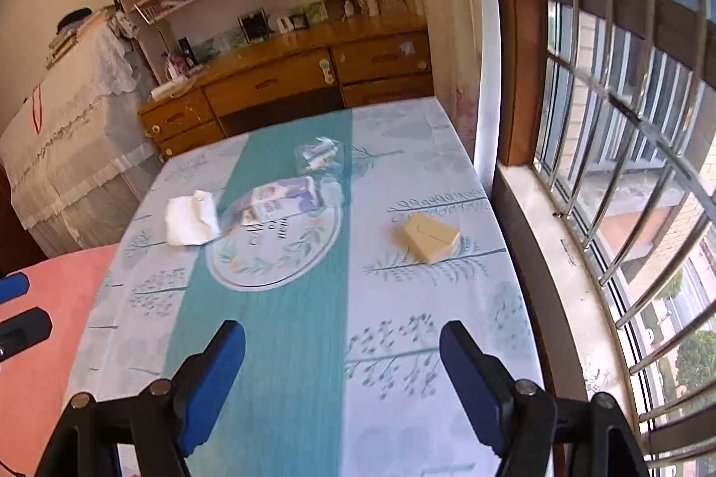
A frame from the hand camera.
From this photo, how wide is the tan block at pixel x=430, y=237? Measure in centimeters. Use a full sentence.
For the tan block at pixel x=430, y=237, the width is 6.0 centimeters.
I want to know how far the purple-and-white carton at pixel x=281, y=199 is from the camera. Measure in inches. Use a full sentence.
The camera is separated from the purple-and-white carton at pixel x=281, y=199 by 15.8 inches.
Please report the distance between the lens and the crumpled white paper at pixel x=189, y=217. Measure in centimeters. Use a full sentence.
Along the camera's viewing axis, the crumpled white paper at pixel x=189, y=217 is 40.6 centimeters out.
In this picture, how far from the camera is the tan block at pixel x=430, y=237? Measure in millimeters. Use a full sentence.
From the viewpoint of this photo, the tan block at pixel x=430, y=237 is 316 millimeters away.
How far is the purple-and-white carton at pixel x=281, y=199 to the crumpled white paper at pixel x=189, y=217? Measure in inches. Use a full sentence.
The real-world distance between the purple-and-white carton at pixel x=281, y=199 and the crumpled white paper at pixel x=189, y=217 is approximately 5.6 inches.
